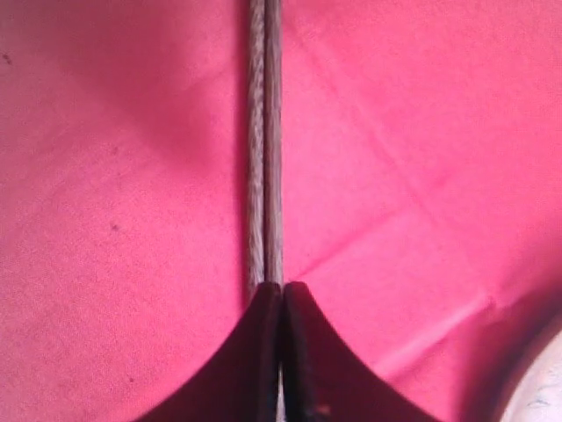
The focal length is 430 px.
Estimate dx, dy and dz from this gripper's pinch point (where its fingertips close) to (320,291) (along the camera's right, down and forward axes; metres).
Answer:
(0.013, 0.001, 0.035)

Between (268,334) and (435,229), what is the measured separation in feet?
0.294

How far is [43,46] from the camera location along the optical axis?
0.133m

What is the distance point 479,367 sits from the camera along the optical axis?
165 mm

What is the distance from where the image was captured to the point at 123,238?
0.146m

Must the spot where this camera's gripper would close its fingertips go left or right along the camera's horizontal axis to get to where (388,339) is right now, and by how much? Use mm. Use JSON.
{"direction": "right", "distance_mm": 39}

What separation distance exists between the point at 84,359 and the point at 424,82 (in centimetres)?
15.0

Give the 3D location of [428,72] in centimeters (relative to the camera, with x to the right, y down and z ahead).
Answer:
(5.0, -4.0, 14.5)

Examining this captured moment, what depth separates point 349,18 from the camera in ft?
0.458

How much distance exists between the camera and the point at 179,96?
0.457 feet

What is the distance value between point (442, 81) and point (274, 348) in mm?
106

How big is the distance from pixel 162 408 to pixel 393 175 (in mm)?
110

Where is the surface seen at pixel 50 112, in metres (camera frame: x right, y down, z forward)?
(-0.072, -0.025, 0.137)

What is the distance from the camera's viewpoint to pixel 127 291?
0.490 ft

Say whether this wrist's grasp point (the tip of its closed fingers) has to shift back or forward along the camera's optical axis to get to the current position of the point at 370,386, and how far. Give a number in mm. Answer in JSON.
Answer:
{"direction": "back", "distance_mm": 50}

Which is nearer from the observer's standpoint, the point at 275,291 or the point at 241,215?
the point at 275,291

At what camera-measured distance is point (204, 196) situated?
146 mm

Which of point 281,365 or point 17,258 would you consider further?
point 17,258

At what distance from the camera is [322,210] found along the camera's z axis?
5.91 inches

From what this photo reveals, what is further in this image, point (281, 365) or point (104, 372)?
point (104, 372)

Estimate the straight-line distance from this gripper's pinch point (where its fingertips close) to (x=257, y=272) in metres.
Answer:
0.032

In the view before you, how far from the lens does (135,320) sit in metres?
0.151

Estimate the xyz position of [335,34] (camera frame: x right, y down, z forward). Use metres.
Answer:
(0.018, -0.051, 0.140)

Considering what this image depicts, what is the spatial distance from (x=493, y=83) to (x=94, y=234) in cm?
14.3

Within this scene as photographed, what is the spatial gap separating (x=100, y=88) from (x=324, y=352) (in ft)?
0.347
